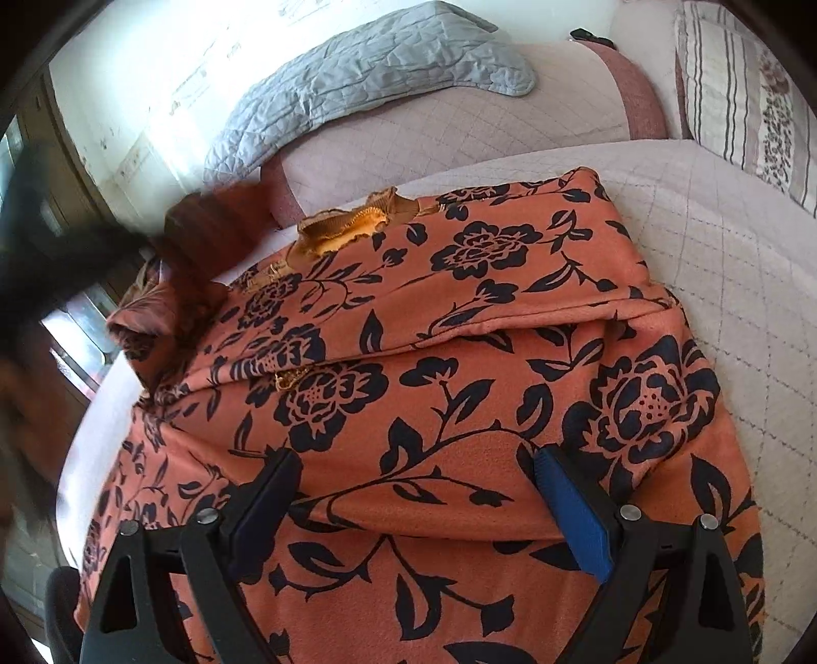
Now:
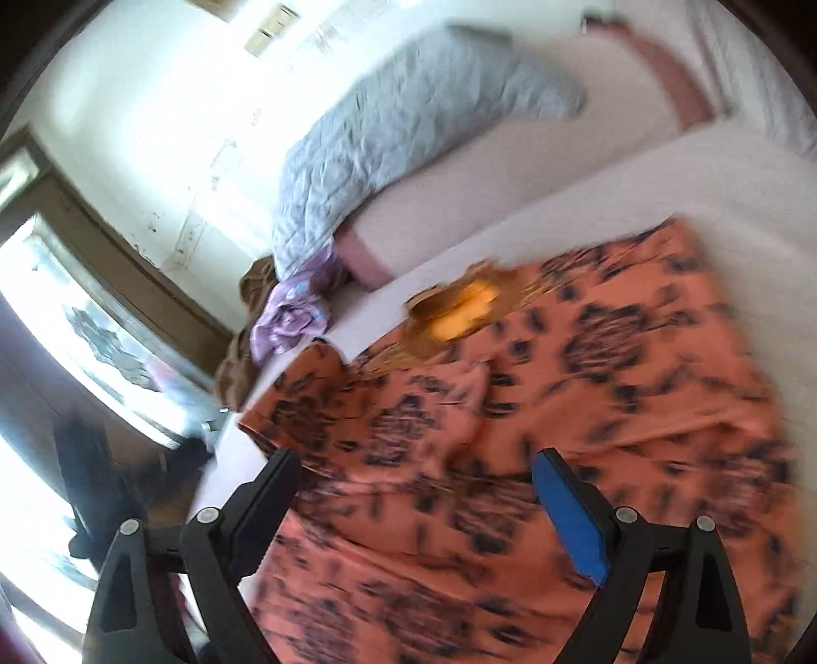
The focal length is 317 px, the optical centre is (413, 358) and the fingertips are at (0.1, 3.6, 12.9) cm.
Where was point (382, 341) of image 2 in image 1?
[268, 259]
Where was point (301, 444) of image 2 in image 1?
[164, 347]
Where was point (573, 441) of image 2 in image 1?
[419, 325]
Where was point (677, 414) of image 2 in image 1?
[553, 305]
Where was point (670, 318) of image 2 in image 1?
[559, 235]
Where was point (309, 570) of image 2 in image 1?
[142, 474]
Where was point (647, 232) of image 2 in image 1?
[553, 179]
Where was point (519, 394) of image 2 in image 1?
[378, 289]
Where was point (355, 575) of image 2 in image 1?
[177, 476]
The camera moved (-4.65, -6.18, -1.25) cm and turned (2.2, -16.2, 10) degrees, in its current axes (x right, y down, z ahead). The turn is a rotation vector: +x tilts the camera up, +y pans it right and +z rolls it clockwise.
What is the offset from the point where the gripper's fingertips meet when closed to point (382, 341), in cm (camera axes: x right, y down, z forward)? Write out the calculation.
Match in image 1: (268, 259)
Lens distortion: too large to triangulate
Depth ≈ 38.4 cm
Right of the camera = (x − centre x) × depth / focal length = (382 − 413) × 38.4 / 317 = -3.8 cm
Down from the camera = (y − centre y) × depth / focal length = (341 − 358) × 38.4 / 317 = -2.1 cm
Offset = (right, down, depth) − fingertips = (-3.8, -2.1, 38.4) − (0.1, 3.6, 12.9) = (-3.9, -5.7, 25.5) cm
Between the fingers? no
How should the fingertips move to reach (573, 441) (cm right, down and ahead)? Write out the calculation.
Match in image 1: (419, 325)
Lens distortion: too large to triangulate
Depth ≈ 15.8 cm
Right of the camera ≈ 9.1 cm
Down from the camera ≈ 4.7 cm
Offset = (right, down, depth) − fingertips = (9.1, 4.7, 15.8) − (0.1, 3.6, 12.9) = (9.0, 1.1, 2.9) cm
Between the fingers? no
